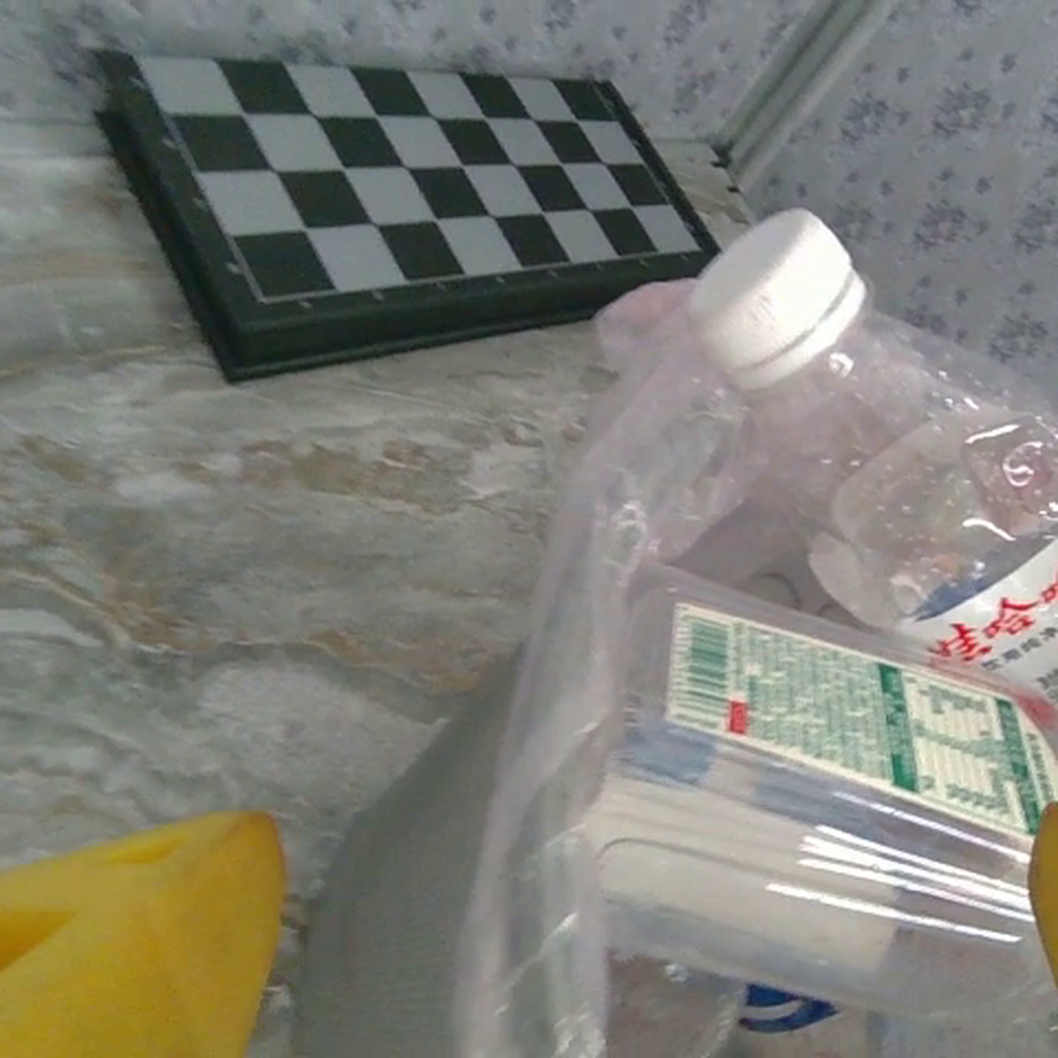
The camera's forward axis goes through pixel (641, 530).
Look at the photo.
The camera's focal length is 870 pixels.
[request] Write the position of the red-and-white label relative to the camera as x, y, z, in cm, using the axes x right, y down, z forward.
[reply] (8.0, 1.6, 17.3)
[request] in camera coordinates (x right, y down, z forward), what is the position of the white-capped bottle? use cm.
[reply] (6.2, -0.2, 16.7)
